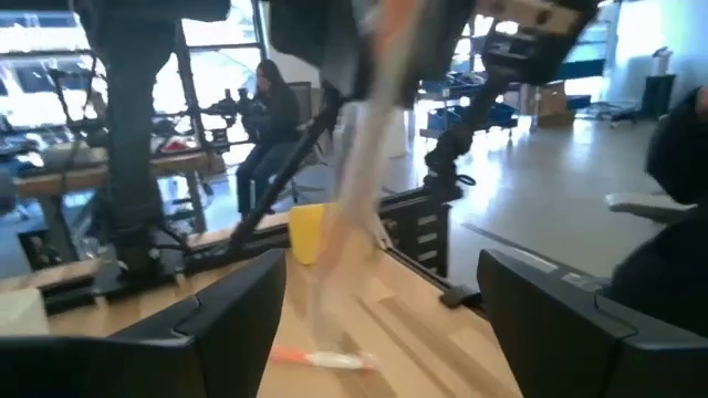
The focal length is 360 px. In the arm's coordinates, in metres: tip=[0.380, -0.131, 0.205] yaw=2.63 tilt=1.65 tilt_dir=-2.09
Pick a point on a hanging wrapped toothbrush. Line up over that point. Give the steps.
Hanging wrapped toothbrush: at (360, 188)
Going straight down, the gripper lands at: (389, 264)
Offset right in the picture ≈ -0.007 m
Offset up in the picture ≈ 0.006 m
Picture right, in the arm's axes = (cos(yaw), sin(yaw)) = (cos(2.63), sin(2.63)) = (-0.872, 0.490)
Picture up, in the arm's axes = (-sin(yaw), cos(yaw)) = (-0.490, -0.872)
Move = offset right × picture right + offset up × picture up = -0.007 × (-0.872, 0.490) + 0.006 × (-0.490, -0.872) = (0.003, -0.009) m
Goal = tip + move = (0.380, -0.131) + (0.003, -0.009) = (0.383, -0.140) m
Distance to move = √(0.003² + (-0.009)²) = 0.009 m
Lined up to begin with (within 0.02 m)? 0.009 < 0.02, so yes
